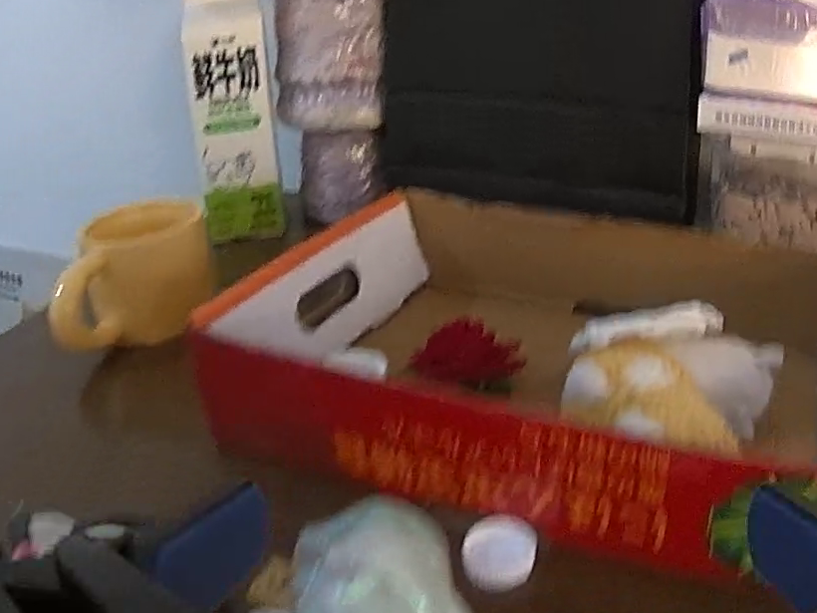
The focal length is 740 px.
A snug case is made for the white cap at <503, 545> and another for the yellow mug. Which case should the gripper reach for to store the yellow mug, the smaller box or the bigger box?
the bigger box
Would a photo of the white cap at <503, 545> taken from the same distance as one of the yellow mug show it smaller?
yes
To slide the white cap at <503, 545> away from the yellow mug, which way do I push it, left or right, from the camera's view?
right
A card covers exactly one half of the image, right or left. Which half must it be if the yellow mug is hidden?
left
